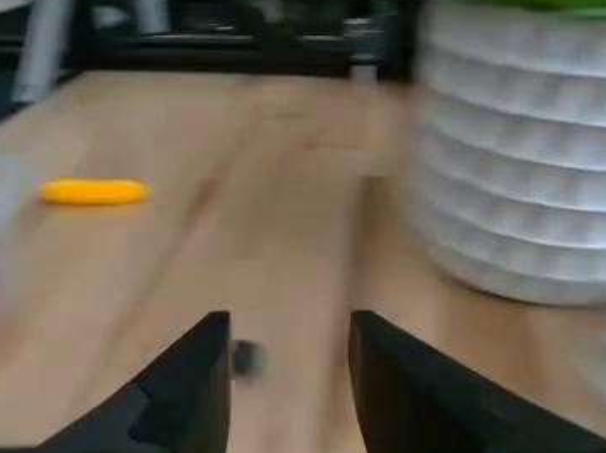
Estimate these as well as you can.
Operator: What forward advance puts the fingertips level with the berry at [247, 362]?
Robot: 3.9 inches
Operator: In the gripper's own coordinates, how far up or down is the berry at [247, 362] from its approach axis?
Robot: 2.8 inches down
Operator: Say whether the berry at [247, 362] is left of the gripper. (yes/no)
Robot: Yes
